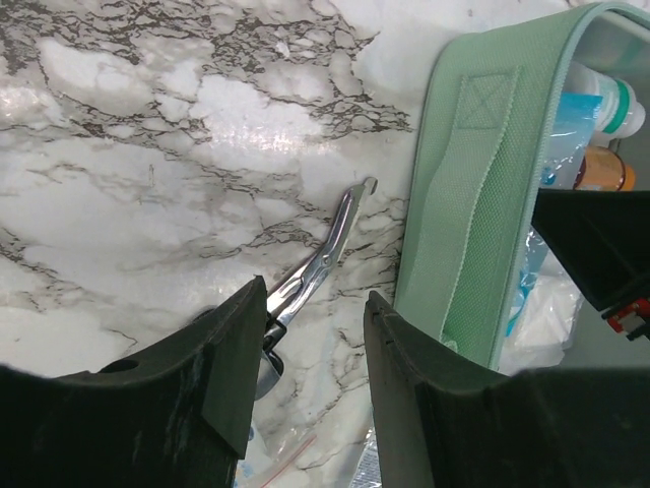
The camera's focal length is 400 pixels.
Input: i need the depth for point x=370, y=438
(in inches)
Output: about 11.5 inches
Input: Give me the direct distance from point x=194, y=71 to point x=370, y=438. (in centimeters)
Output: about 26.3 centimeters
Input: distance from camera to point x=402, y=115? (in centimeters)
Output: about 23.7 centimeters
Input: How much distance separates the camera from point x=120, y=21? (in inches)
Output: about 6.2 inches
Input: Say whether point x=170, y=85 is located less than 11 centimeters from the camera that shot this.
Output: no
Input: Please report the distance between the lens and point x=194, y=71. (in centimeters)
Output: about 17.6 centimeters
